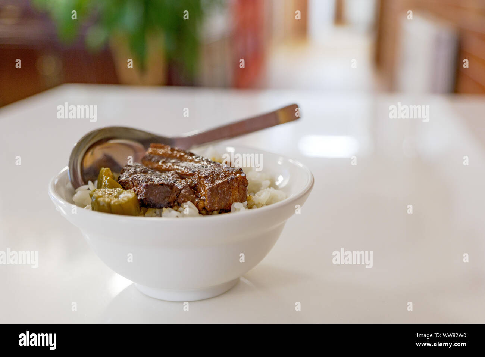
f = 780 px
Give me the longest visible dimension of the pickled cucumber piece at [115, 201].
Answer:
around 2.6 cm
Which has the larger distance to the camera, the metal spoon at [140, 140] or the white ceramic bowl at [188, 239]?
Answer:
the metal spoon
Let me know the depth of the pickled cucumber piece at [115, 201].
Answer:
around 39.5 cm
